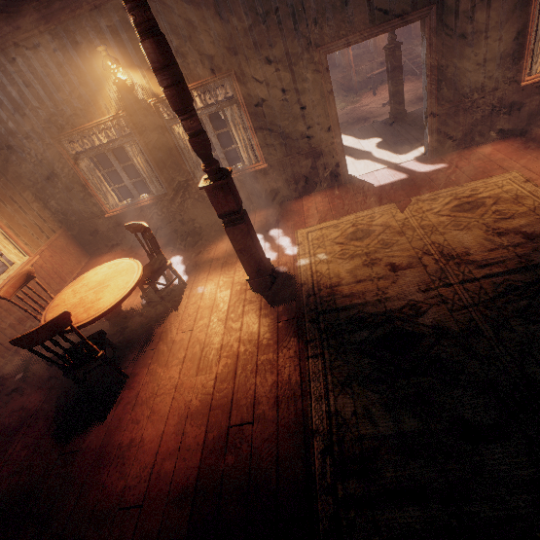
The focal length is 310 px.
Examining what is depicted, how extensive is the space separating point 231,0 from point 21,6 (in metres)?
2.73

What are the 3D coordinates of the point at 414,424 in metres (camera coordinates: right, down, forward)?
(1.16, 1.24, 2.45)

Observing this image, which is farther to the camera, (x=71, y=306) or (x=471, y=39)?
(x=471, y=39)

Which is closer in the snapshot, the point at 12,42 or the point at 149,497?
the point at 149,497

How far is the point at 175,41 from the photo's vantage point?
16.0 ft

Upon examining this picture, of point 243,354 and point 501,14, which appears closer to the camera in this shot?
point 243,354

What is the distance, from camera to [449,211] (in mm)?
4358

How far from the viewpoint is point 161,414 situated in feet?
11.2

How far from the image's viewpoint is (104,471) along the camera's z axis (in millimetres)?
3137

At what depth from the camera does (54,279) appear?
6.45 metres

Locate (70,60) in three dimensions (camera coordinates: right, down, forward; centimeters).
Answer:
(-317, -334, 510)

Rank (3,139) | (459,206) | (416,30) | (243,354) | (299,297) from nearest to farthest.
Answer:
1. (243,354)
2. (299,297)
3. (459,206)
4. (3,139)
5. (416,30)

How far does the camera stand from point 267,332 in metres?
3.81

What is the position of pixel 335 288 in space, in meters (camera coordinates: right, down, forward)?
(0.84, 0.23, 3.94)

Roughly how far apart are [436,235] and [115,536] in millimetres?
4617

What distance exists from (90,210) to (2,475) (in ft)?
15.9

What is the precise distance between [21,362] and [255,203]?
479 cm

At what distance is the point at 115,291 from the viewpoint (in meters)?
4.15

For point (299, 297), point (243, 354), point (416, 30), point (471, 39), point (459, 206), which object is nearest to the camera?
point (243, 354)

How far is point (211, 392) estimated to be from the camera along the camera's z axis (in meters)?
3.41

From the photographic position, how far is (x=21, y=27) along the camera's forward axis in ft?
15.8

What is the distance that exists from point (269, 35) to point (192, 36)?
1.18 m

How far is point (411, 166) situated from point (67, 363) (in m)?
6.18
